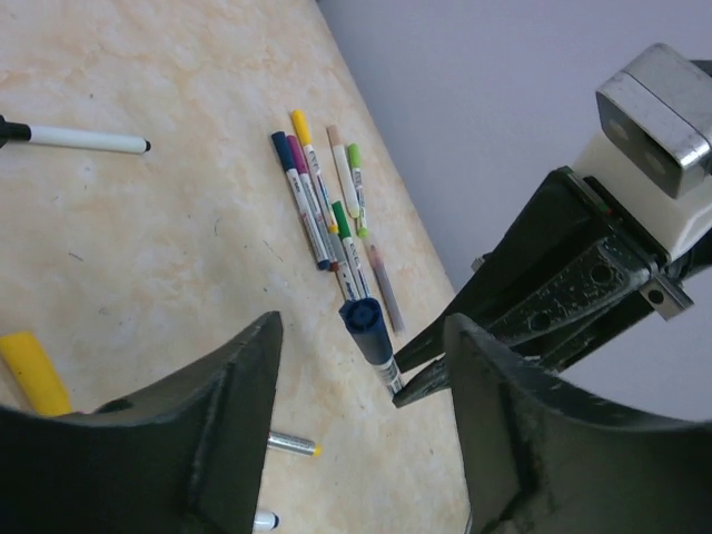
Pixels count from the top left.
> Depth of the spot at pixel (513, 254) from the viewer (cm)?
19.8
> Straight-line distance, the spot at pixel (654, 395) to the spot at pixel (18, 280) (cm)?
78.2
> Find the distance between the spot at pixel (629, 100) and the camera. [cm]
14.2
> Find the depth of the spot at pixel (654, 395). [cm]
65.6
